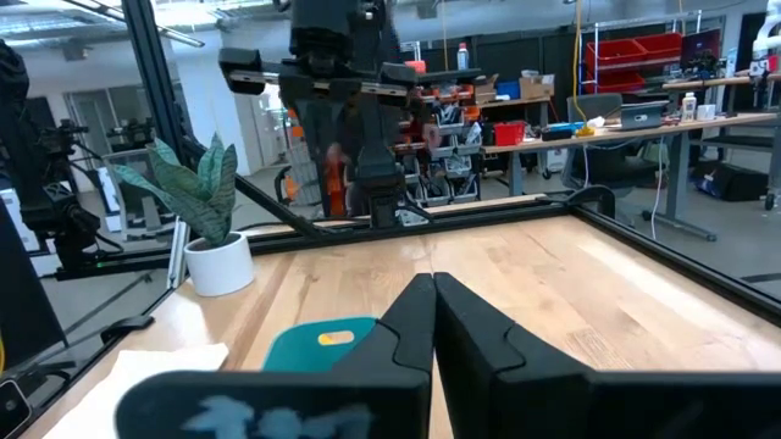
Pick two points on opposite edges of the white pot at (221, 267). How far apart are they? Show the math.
Physical size ≈ 8.8 cm
Opposite edges: (189, 272), (250, 257)
Size in the image = √((250 − 189)² + (272 − 257)²) = 63 px
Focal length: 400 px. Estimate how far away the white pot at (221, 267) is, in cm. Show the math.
Depth = focal length × physical size ÷ size in the image = 400 × 8.8 ÷ 63 = 55.9 cm
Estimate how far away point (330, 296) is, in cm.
54.5
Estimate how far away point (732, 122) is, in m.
2.253
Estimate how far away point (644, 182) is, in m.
2.579
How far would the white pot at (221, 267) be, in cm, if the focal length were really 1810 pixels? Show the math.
Depth = focal length × physical size ÷ size in the image = 1810 × 8.8 ÷ 63 = 252.8 cm
